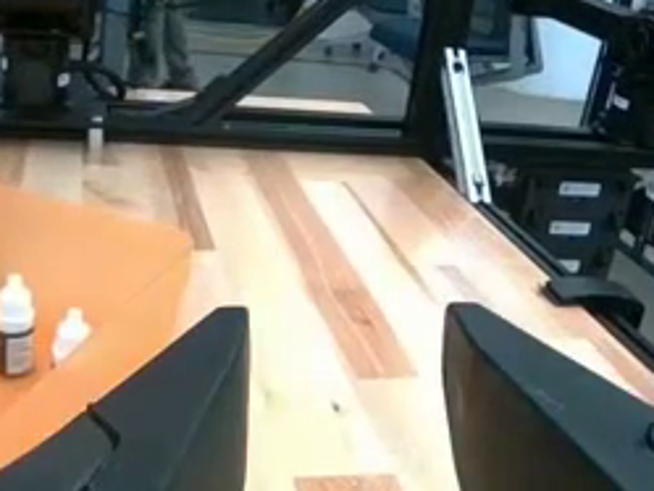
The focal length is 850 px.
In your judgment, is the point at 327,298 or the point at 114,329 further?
the point at 327,298

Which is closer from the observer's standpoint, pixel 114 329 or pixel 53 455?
pixel 53 455

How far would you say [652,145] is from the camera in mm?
915

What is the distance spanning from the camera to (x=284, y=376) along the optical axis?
1.474ft

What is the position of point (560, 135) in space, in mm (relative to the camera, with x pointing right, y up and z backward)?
(245, 118, -910)

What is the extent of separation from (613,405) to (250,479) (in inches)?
12.26

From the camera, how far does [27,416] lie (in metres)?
0.29

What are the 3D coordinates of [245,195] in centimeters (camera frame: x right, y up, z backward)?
(-6.6, 4.0, -67.8)

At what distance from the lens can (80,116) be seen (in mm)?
727

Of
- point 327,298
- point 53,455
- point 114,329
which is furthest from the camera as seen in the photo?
point 327,298

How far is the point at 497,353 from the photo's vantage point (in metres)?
0.09

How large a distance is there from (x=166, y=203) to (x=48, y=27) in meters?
0.19

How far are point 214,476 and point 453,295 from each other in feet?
1.62

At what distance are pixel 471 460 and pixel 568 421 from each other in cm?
2.4

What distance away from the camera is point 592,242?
3.028 ft

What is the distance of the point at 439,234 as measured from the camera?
2.169ft

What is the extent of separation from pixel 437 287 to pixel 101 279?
230 millimetres

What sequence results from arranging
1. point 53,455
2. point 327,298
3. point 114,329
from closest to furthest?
point 53,455 < point 114,329 < point 327,298

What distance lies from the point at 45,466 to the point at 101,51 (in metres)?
0.76

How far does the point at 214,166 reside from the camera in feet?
2.41

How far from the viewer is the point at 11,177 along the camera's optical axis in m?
0.64

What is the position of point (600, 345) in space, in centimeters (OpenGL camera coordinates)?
(16.6, -6.0, -53.4)

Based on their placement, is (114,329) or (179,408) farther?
(114,329)
